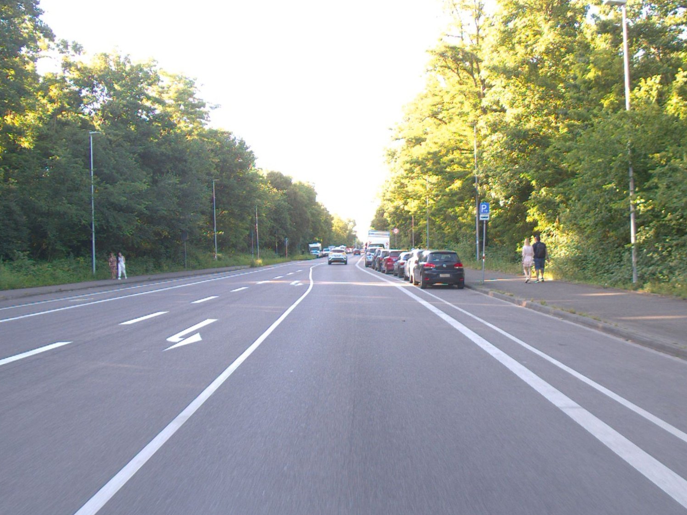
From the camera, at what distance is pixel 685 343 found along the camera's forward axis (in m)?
11.2

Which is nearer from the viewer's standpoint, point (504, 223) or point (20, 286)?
point (20, 286)

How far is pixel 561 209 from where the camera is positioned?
32967 millimetres

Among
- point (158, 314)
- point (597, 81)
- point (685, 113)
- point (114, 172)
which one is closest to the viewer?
point (158, 314)

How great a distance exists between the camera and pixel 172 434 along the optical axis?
6238 millimetres

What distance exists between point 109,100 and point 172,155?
553cm

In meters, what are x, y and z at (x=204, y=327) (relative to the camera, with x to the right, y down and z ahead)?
(-2.70, 1.31, 14.53)

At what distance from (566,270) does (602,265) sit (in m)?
2.03

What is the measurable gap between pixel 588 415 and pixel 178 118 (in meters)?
54.3

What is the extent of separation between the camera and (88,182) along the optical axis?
44719 mm

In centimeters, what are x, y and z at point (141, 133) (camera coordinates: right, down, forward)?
(-1484, -865, 5482)

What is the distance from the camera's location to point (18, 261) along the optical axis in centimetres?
4173

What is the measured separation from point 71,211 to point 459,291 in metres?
26.4

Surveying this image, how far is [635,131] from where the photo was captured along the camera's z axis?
74.1 ft

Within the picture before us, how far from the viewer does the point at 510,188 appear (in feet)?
121

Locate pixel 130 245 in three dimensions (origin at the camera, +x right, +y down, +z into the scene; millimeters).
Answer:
(-15947, -869, 56156)

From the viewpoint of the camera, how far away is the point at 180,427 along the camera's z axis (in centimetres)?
652

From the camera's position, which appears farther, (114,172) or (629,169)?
(114,172)

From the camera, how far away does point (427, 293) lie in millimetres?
25275

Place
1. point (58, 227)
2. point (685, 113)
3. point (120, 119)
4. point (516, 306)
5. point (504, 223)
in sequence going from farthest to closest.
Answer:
point (120, 119) → point (58, 227) → point (504, 223) → point (685, 113) → point (516, 306)

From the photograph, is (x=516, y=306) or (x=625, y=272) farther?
(x=625, y=272)

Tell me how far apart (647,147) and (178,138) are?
4144cm

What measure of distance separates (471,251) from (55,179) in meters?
26.9
